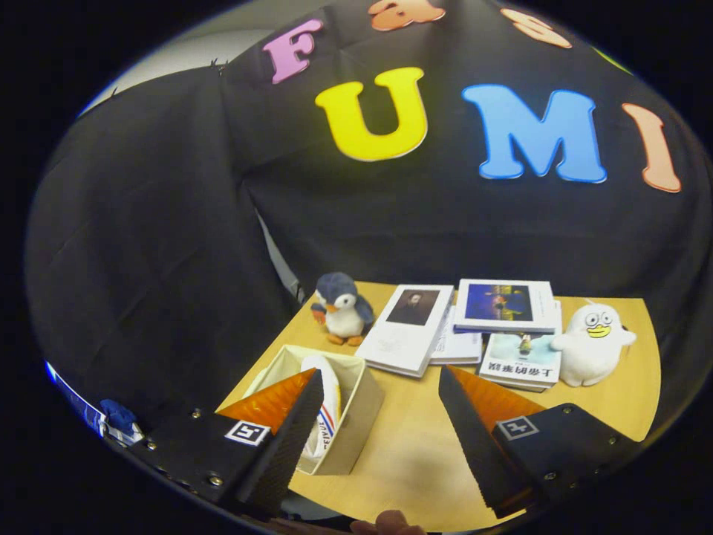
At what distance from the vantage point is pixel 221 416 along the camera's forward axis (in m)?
0.069

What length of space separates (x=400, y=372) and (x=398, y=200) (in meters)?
0.565

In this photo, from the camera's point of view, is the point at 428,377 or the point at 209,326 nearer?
the point at 428,377

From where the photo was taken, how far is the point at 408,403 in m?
0.449

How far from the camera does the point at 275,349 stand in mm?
740

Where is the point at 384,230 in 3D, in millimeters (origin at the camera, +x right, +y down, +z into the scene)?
(94, -146, 825)

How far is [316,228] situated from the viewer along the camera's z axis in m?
0.994

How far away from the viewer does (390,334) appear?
0.567m

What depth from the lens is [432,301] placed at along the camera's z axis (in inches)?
23.90

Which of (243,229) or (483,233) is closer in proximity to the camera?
(483,233)

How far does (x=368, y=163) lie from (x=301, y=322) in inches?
25.60

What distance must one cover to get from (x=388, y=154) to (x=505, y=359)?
2.250ft

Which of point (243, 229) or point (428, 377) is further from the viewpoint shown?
point (243, 229)

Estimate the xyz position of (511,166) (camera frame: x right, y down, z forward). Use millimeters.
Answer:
(390, -310, 487)

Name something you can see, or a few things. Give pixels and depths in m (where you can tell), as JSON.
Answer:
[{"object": "storage box", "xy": [361, 416], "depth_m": 0.368}, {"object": "wooden counter", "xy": [409, 446], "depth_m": 0.352}, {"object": "white shoe", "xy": [327, 412], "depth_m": 0.327}, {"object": "white plush ghost-like toy", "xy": [593, 343]}, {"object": "plush penguin", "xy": [342, 308], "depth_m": 0.597}]

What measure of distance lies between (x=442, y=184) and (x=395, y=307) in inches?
16.56

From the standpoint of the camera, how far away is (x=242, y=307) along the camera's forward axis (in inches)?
43.99

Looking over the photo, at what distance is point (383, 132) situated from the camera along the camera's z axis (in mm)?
612
